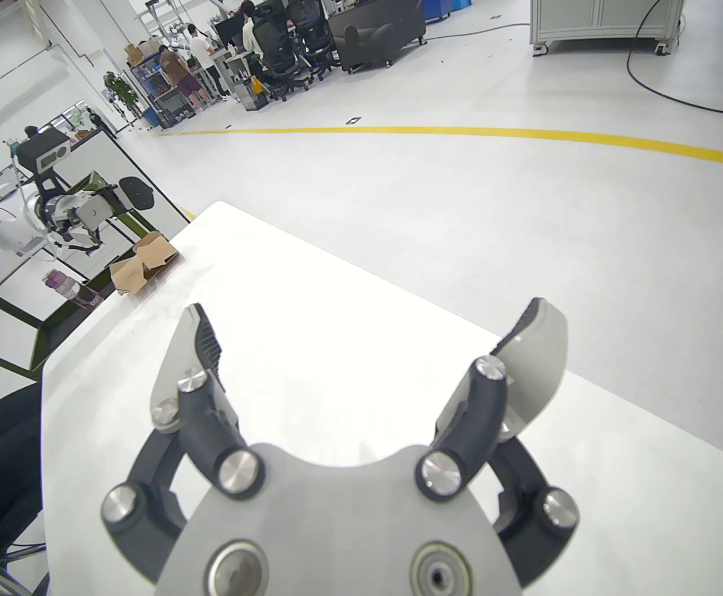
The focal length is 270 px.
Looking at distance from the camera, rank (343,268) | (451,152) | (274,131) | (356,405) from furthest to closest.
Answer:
(274,131) > (451,152) > (343,268) > (356,405)

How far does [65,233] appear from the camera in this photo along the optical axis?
0.361 m

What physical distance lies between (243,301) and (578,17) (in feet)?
8.633

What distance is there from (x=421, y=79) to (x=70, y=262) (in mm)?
2775

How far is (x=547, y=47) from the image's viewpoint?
1.899 metres

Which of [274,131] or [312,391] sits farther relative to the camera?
[274,131]

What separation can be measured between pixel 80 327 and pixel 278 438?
0.636 meters

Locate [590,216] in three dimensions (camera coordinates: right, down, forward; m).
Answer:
(0.916, -0.253, 1.009)

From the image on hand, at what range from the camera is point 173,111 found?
3432 mm

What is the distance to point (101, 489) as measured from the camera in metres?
0.326

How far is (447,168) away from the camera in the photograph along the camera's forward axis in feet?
4.797

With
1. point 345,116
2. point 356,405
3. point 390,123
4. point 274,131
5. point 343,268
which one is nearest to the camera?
point 356,405

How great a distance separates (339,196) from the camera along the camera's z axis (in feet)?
5.205

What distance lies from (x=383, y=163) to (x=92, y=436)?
171.3cm

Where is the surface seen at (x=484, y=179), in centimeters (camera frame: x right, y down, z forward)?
(63.1, -51.0, 132.6)

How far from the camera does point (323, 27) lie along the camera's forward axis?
2208 mm

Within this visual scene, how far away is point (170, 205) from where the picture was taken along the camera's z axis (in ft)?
4.554

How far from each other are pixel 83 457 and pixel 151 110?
187.37 inches

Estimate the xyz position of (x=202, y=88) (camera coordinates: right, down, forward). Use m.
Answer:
(-2.072, -2.557, 3.427)

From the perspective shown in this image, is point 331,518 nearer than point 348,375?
Yes

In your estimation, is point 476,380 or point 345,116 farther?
point 345,116

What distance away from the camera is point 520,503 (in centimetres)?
6.3

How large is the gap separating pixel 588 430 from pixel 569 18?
8.553 ft
